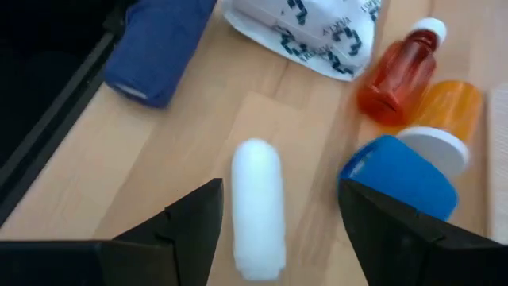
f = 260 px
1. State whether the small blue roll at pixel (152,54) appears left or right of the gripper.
left
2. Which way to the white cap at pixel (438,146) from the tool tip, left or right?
right
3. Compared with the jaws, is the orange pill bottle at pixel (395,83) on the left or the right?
right
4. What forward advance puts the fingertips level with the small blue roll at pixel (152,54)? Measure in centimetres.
6.9 cm
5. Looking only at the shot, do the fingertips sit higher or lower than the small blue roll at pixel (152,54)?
lower
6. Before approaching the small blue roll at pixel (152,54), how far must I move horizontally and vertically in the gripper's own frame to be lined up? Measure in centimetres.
left 7.3 cm, then up 5.2 cm
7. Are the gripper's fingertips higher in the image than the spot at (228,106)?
no
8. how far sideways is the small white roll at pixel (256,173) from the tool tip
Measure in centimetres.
left 1.0 cm
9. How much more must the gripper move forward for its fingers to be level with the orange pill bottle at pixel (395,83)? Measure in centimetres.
9.5 cm
